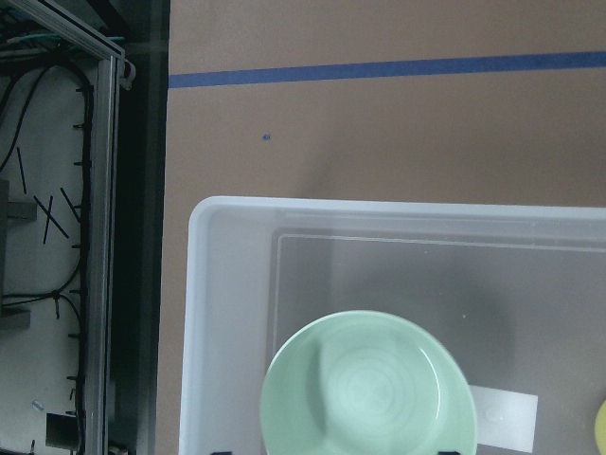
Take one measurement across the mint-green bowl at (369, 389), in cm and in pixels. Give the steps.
True size: about 12.4 cm
Edge pixels: (262, 382), (467, 382)
Size in pixels = 467 - 262 = 205 px
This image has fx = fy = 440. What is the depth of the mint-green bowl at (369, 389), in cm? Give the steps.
Depth = focal length * true size / size in pixels = 440 * 12.4 / 205 = 26.6 cm
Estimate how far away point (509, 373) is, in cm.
27.3
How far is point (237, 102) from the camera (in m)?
0.318
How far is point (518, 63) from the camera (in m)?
0.279
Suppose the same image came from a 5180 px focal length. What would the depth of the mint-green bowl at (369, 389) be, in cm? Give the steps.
Depth = focal length * true size / size in pixels = 5180 * 12.4 / 205 = 313.3 cm
